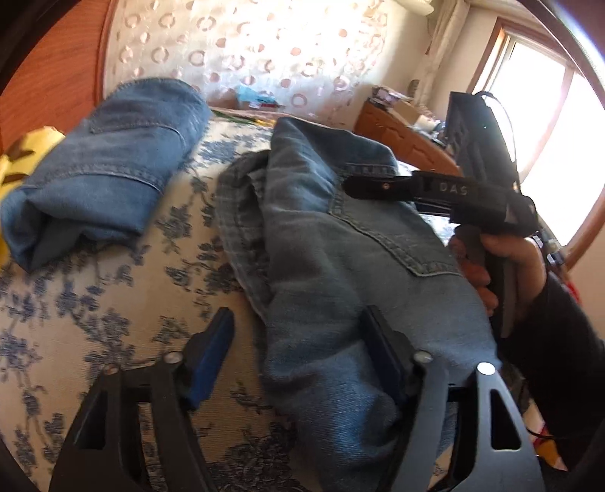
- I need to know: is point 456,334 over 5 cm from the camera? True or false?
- true
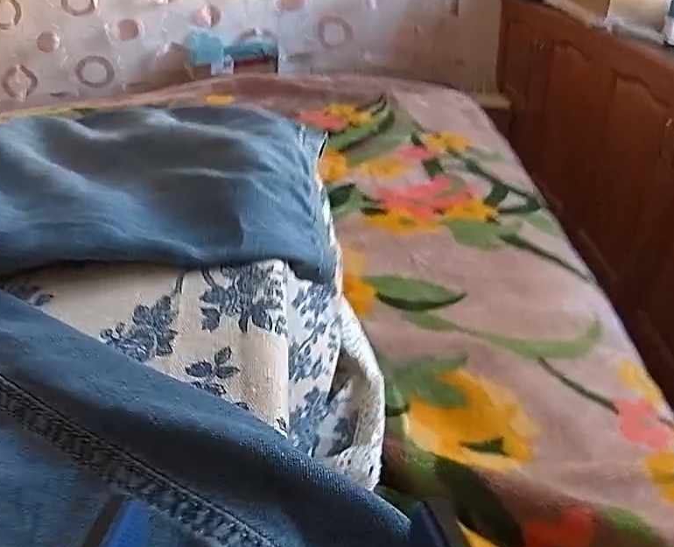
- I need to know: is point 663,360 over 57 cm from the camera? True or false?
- true
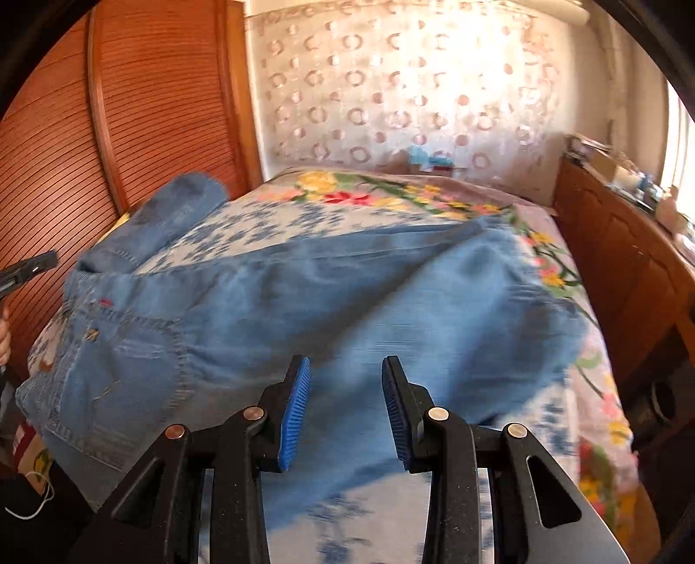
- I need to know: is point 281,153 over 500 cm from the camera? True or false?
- false
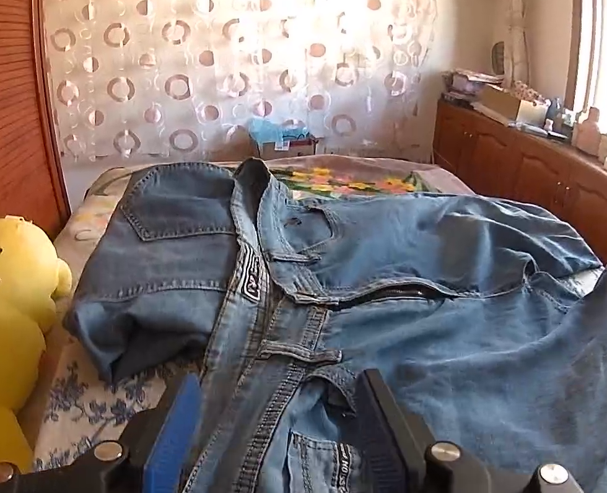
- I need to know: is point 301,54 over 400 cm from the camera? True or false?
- false
